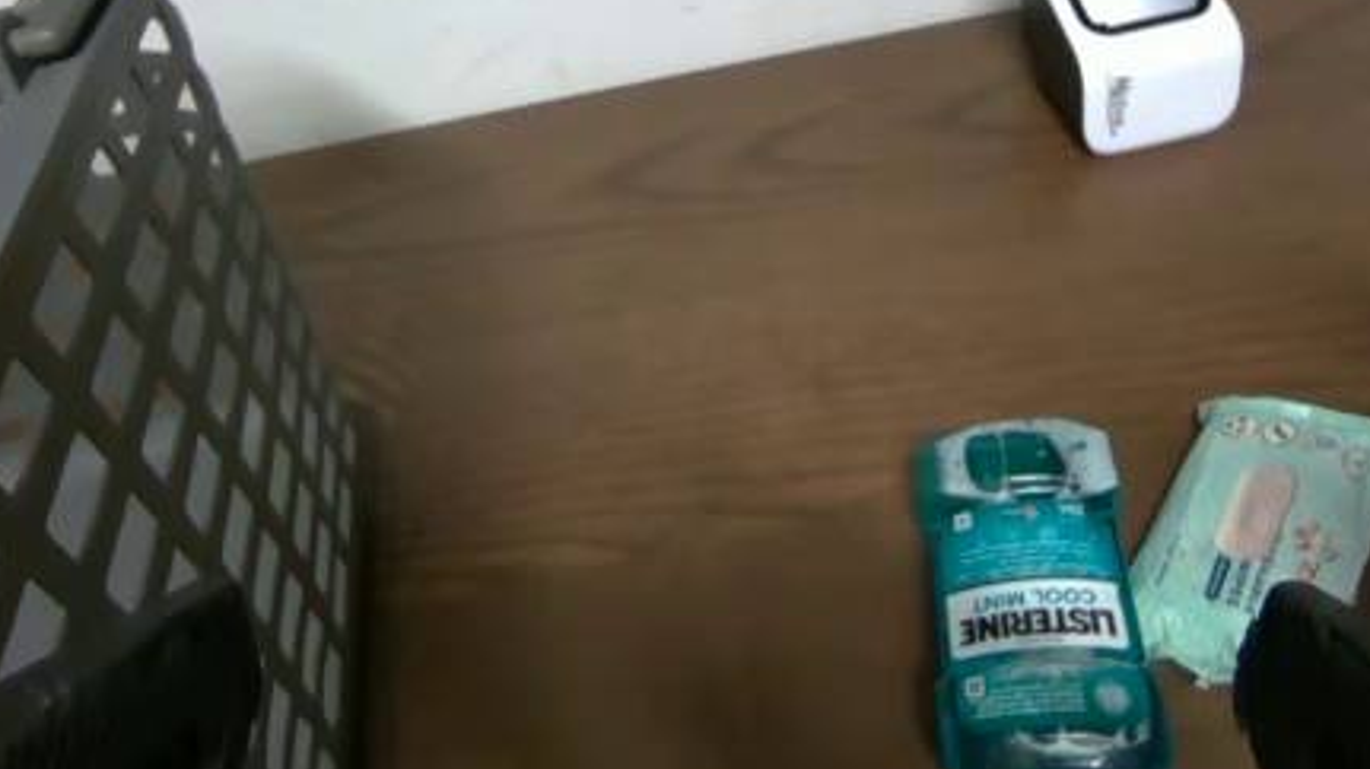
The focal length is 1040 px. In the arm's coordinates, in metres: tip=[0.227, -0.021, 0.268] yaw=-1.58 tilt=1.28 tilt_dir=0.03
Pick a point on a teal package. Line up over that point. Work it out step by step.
Teal package: at (1298, 468)
Going straight down, the gripper lands: below the image
Error right in the image ≈ 0.175 m
Error up in the image ≈ 0.180 m
Image right, in the arm's axes = (cos(yaw), sin(yaw)) = (cos(-1.58), sin(-1.58)) = (-0.009, -1.000)
Image up, in the arm's axes = (-sin(yaw), cos(yaw)) = (1.000, -0.009)
Move = error right × image right + error up × image up = 0.175 × (-0.009, -1.000) + 0.180 × (1.000, -0.009) = (0.178, -0.177) m
New position = tip + move = (0.227, -0.021) + (0.178, -0.177) = (0.405, -0.198) m
Length of the move = √(0.178² + (-0.177)²) = 0.251 m
Lined up to begin with (within 0.02 m)? 0.251 ≥ 0.02, so no
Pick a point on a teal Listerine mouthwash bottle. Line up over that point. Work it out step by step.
Teal Listerine mouthwash bottle: at (1053, 722)
Going straight down, the gripper lands: below the image
Error right in the image ≈ 0.069 m
Error up in the image ≈ 0.092 m
Image right, in the arm's axes = (cos(yaw), sin(yaw)) = (cos(-1.58), sin(-1.58)) = (-0.009, -1.000)
Image up, in the arm's axes = (-sin(yaw), cos(yaw)) = (1.000, -0.009)
Move = error right × image right + error up × image up = 0.069 × (-0.009, -1.000) + 0.092 × (1.000, -0.009) = (0.091, -0.070) m
New position = tip + move = (0.227, -0.021) + (0.091, -0.070) = (0.318, -0.091) m
Length of the move = √(0.091² + (-0.070)²) = 0.115 m
Lined up to begin with (within 0.02 m)? 0.115 ≥ 0.02, so no
